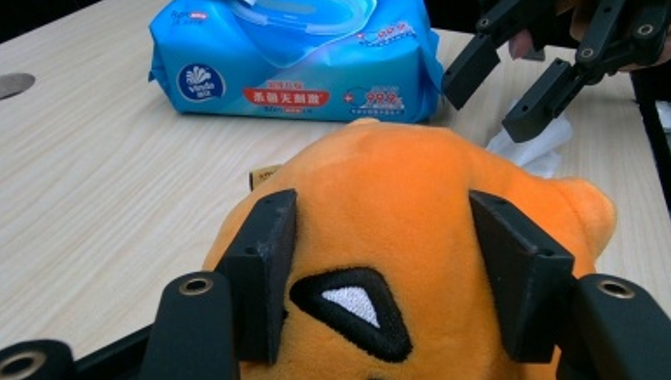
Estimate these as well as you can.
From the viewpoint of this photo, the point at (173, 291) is 6.5 cm away.
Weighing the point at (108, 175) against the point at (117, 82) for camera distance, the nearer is the point at (108, 175).
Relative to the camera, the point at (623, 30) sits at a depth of 18.0 cm.
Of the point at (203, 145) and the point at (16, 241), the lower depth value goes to the point at (16, 241).
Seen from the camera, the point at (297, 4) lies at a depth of 28.4 cm.
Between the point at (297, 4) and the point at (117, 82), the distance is 18.0 cm.
